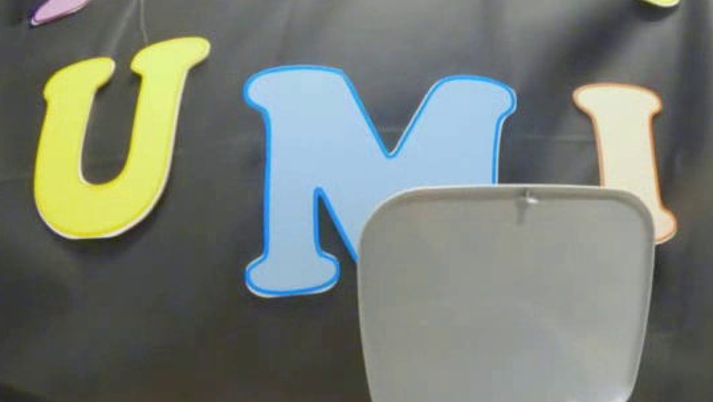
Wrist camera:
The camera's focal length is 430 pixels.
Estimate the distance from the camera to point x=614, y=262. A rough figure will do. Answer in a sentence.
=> The scene depth at point x=614, y=262 is 26 centimeters.
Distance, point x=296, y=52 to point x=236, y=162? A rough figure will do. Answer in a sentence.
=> Between point x=296, y=52 and point x=236, y=162, the distance is 20 centimeters.
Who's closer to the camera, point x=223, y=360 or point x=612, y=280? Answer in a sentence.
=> Out of point x=223, y=360 and point x=612, y=280, closest to the camera is point x=612, y=280.
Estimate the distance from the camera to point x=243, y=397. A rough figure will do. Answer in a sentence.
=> Measured from the camera, point x=243, y=397 is 54 centimeters away.
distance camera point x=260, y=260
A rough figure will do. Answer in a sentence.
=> Point x=260, y=260 sits 56 centimeters from the camera.
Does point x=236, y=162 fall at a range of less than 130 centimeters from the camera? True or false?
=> true
